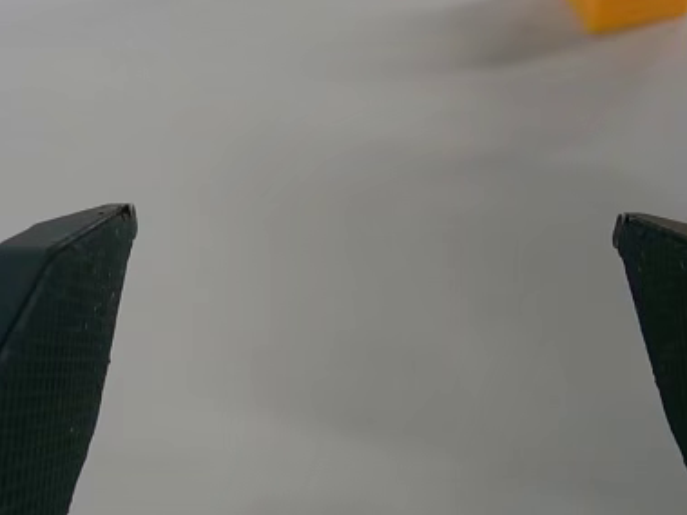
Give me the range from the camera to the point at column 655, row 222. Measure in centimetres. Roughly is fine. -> 10
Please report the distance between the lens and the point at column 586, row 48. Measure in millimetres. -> 200
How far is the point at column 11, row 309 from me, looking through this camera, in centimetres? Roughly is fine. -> 7
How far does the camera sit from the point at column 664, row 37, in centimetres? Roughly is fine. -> 20
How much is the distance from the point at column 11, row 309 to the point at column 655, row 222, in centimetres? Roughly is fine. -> 8
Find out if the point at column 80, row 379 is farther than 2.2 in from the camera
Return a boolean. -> True
